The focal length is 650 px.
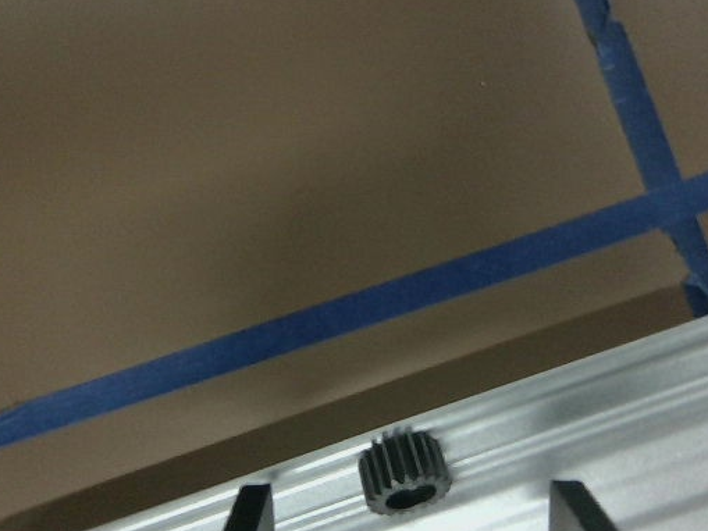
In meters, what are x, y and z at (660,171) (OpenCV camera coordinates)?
(0.083, -0.025, 0.175)

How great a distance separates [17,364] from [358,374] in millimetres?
97

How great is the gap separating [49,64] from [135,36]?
0.027 meters

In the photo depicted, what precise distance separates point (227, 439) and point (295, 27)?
0.118 metres

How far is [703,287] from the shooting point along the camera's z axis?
0.170 meters

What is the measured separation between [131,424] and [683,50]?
184mm

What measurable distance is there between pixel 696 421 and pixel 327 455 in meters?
0.096

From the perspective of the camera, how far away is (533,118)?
0.179 metres

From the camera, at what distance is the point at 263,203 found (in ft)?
0.600

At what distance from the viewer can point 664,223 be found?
0.173m

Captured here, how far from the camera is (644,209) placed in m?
0.174

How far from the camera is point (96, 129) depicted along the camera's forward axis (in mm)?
189

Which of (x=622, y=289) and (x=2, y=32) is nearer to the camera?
(x=622, y=289)

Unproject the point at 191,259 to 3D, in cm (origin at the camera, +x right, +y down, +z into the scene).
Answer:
(-4.6, -0.2, 18.3)

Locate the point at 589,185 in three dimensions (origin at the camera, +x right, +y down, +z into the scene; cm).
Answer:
(6.4, -2.2, 17.6)

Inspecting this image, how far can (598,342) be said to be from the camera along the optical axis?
171 millimetres

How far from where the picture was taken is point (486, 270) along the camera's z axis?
0.175m

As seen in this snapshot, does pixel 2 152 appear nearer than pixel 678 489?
No

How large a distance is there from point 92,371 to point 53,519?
0.042 metres

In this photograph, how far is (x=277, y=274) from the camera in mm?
181
